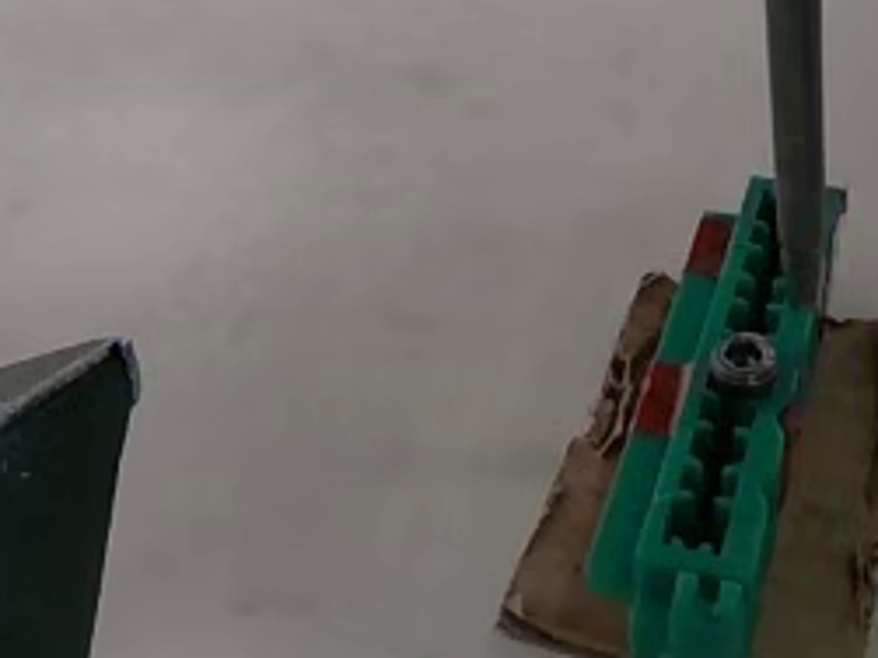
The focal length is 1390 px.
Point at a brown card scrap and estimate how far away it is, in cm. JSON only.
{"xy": [841, 463], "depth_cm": 11.2}
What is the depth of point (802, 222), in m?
0.108
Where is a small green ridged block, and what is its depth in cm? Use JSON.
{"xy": [687, 530], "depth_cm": 10.0}
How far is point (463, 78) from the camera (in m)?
0.161
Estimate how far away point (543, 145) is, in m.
0.151
